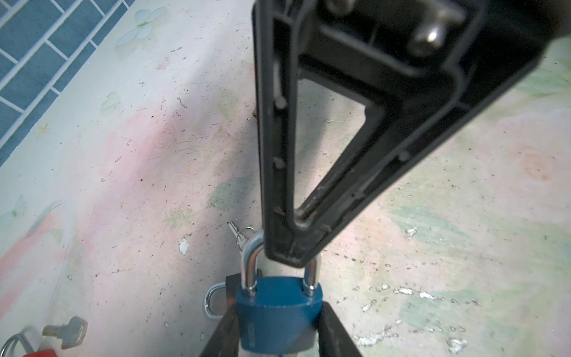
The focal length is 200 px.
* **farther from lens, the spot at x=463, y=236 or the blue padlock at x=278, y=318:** spot at x=463, y=236
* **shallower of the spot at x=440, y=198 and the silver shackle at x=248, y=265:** silver shackle at x=248, y=265
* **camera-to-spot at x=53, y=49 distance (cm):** 38
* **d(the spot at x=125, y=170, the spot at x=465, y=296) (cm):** 35
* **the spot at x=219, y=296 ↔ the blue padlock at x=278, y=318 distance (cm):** 10
